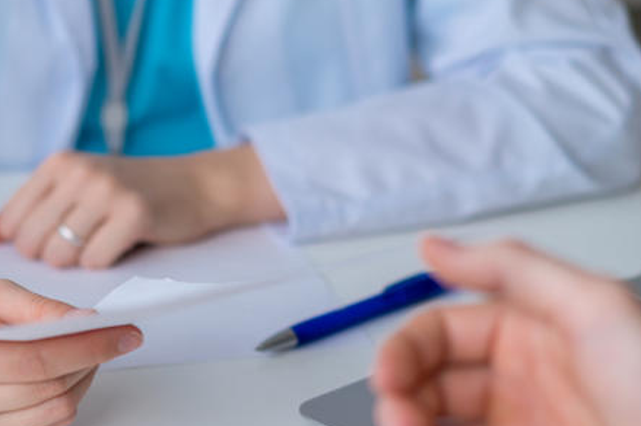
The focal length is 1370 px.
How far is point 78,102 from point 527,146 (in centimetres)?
38

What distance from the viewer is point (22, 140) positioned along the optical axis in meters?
1.15

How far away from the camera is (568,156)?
3.24 ft

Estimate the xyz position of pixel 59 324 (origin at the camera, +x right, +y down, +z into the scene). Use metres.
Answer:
(-0.11, 0.05, 0.58)

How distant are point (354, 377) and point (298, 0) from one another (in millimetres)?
520

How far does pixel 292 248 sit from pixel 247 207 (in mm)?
43

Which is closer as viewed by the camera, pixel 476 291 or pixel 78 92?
pixel 476 291

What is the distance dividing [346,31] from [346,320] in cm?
48

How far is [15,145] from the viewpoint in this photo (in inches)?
45.4

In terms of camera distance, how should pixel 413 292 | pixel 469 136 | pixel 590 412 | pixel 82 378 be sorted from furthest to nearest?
pixel 469 136
pixel 413 292
pixel 82 378
pixel 590 412

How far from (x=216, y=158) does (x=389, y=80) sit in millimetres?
326

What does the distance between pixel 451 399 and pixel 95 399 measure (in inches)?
10.0

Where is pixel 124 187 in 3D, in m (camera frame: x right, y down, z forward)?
(-0.13, -0.02, 0.88)

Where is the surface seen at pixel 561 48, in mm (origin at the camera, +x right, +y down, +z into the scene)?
(186, -128, 1098)

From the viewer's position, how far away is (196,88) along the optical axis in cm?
119

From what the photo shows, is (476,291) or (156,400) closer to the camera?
(476,291)

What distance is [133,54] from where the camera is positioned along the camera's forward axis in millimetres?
1164

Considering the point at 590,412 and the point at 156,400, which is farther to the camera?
the point at 156,400

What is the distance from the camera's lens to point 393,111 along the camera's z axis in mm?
1017

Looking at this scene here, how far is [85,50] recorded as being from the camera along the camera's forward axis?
112 centimetres

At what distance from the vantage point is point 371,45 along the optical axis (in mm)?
1225

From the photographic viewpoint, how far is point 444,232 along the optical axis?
956 mm

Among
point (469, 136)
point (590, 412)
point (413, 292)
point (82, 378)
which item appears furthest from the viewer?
point (469, 136)
